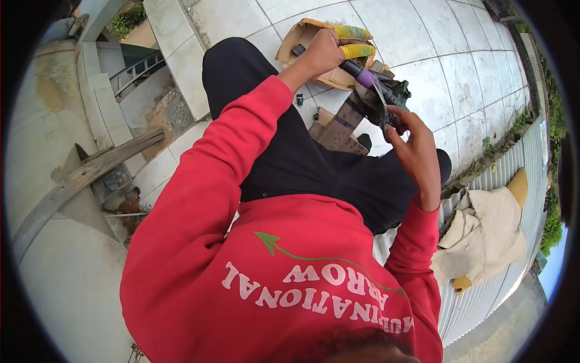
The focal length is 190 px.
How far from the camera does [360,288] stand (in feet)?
0.619

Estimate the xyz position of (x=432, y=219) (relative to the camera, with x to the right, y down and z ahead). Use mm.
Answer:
(264, 70, 259)

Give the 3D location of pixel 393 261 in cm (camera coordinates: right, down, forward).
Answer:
(23.6, 18.2, 34.3)

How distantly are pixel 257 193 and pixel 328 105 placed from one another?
1.922 ft

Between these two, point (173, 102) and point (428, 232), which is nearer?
point (428, 232)

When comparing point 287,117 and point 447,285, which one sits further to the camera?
point 447,285

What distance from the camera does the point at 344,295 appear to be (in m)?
0.178

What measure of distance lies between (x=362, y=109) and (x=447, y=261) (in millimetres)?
1143

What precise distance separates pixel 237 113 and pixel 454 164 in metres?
1.313

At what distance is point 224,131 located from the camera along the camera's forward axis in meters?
0.303

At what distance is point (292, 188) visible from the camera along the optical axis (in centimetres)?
42.8

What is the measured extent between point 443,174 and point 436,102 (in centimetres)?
55.8

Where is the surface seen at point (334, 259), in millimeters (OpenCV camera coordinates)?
(59, 102, 221)

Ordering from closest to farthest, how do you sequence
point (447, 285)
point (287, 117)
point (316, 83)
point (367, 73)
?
point (367, 73) → point (287, 117) → point (316, 83) → point (447, 285)

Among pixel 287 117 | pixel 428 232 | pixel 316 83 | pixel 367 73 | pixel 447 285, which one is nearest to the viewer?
pixel 428 232

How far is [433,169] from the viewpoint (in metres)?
0.240

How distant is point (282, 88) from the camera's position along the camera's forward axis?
0.985 ft

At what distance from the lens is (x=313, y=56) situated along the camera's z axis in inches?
10.92

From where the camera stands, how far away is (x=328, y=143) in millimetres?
514

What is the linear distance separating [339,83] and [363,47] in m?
0.505

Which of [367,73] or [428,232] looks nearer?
[428,232]

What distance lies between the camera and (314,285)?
17.5cm

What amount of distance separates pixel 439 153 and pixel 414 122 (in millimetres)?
353
